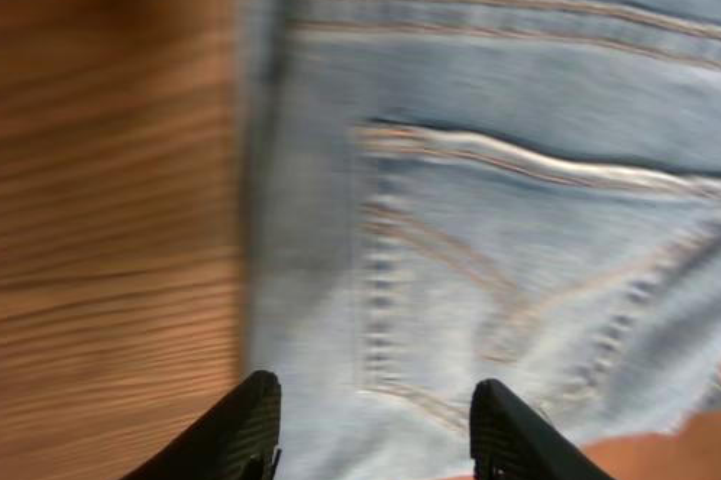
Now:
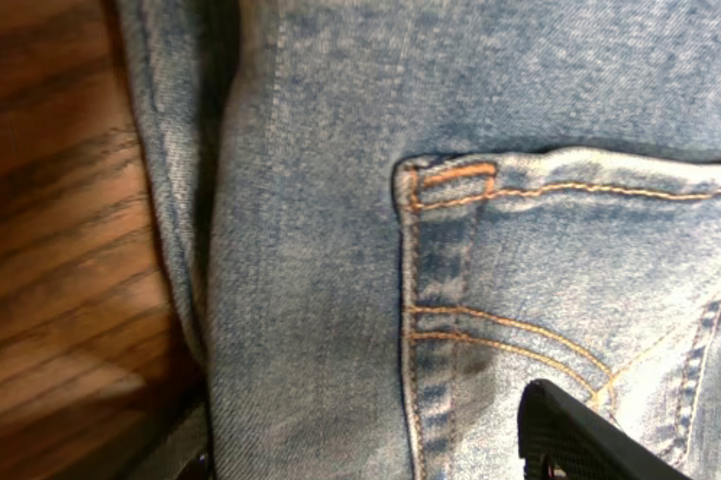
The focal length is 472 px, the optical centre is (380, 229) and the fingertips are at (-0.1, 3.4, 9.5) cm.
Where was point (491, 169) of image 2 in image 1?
[412, 135]
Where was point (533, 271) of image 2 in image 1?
[452, 205]
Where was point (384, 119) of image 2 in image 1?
[349, 98]
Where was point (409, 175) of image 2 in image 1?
[355, 128]
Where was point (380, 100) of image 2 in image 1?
[347, 89]
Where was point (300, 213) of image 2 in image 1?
[300, 139]
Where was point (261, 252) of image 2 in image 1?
[282, 156]
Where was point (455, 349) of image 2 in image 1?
[395, 242]
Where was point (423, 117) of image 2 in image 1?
[372, 100]
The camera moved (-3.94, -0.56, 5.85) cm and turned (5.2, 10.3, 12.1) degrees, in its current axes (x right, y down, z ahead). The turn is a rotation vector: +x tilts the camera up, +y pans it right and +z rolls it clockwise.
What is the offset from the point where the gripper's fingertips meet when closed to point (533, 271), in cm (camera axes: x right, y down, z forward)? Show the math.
In image 1: (452, 205)
Lens distortion: small
Without the rotation = (452, 205) rotated by (-5.2, -10.3, -12.1) degrees = (365, 242)
Parallax in x = 365 − 533 = -168 px
Pixels from centre = 365 − 380 = -15 px
Depth = (focal length × move right − pixels from centre × move ahead) ÷ parallax = (472 × (-3.94) − (-15) × 5.85) ÷ (-168) = (-1859.68 − (-87.75)) ÷ (-168) = -1771.93 ÷ (-168) = 10.5 cm
Right of the camera = (x − centre x) × depth ÷ focal length = (533 − 380) × 10.5 ÷ 472 = 3.4 cm
Down from the camera = (y − centre y) × depth ÷ focal length = (271 − 229) × 10.5 ÷ 472 = 0.9 cm
From the fingertips = (right, down, depth) − fingertips = (3.4, 0.9, 10.5) − (-0.1, 3.4, 9.5) = (3.5, -2.5, 1.0) cm
Between the fingers? no
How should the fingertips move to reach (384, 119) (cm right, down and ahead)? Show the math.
In image 1: (349, 98)
Lens distortion: small
Without the rotation = (349, 98) rotated by (-5.2, -10.3, -12.1) degrees = (241, 158)
Parallax in x = 241 − 384 = -143 px
Pixels from centre = 241 − 380 = -139 px
Depth = (focal length × move right − pixels from centre × move ahead) ÷ parallax = (472 × (-3.94) − (-139) × 5.85) ÷ (-143) = (-1859.68 − (-813.15)) ÷ (-143) = -1046.53 ÷ (-143) = 7.3 cm
Right of the camera = (x − centre x) × depth ÷ focal length = (384 − 380) × 7.3 ÷ 472 = 0.1 cm
Down from the camera = (y − centre y) × depth ÷ focal length = (119 − 229) × 7.3 ÷ 472 = -1.7 cm
From the fingertips = (right, down, depth) − fingertips = (0.1, -1.7, 7.3) − (-0.1, 3.4, 9.5) = (0.2, -5.1, -2.2) cm
Between the fingers? no
